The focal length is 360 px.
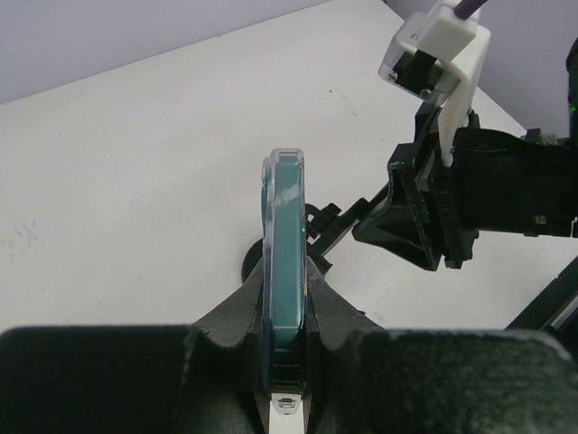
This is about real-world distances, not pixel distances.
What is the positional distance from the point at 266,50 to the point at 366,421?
0.738m

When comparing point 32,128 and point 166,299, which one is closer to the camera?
point 166,299

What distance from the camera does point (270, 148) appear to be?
1.898 ft

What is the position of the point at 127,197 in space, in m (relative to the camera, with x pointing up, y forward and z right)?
(0.036, 0.503, -0.233)

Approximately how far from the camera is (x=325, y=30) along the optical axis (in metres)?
0.736

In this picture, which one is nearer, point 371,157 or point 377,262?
point 377,262

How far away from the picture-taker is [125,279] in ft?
1.483

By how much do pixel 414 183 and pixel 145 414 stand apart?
20.6cm

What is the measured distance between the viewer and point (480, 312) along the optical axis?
1.653 ft

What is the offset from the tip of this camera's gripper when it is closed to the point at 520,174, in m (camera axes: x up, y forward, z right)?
(0.045, 0.050, 0.132)

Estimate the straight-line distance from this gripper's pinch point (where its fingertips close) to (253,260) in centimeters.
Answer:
33.6

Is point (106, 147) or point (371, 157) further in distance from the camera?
point (371, 157)

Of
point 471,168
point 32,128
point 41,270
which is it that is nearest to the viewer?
point 471,168

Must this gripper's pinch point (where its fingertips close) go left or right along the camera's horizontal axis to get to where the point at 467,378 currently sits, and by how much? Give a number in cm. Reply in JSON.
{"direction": "right", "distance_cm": 1.7}

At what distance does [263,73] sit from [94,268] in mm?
438

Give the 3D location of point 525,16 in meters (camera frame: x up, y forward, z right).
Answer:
(0.375, 0.639, 0.427)

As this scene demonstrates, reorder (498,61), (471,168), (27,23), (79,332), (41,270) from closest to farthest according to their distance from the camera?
1. (79,332)
2. (471,168)
3. (41,270)
4. (27,23)
5. (498,61)

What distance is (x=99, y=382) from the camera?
31mm

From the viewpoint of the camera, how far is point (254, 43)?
0.684 m

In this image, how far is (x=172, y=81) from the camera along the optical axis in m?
0.611

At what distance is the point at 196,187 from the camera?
0.526 metres

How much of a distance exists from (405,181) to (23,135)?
22.41 inches

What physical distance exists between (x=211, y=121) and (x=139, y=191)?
168 mm

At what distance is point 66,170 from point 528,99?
0.842 meters

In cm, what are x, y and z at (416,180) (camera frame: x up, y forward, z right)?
(2.5, 21.0, 7.5)

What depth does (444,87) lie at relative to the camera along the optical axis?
188 millimetres

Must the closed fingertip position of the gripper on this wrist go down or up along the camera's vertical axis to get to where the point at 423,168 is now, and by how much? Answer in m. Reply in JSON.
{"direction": "up", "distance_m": 0.049}
